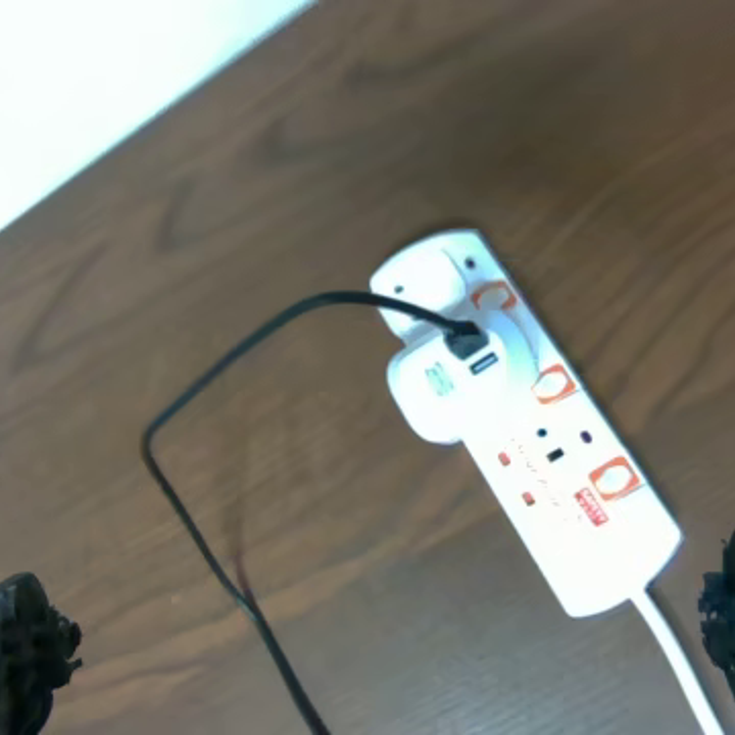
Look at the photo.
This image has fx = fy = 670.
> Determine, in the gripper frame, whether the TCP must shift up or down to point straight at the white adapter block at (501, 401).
Down.
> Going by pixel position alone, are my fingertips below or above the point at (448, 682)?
Above.
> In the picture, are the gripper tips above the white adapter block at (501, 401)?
No.
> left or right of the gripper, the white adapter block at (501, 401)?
Right.
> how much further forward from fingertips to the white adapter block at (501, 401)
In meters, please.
Approximately 0.206 meters.
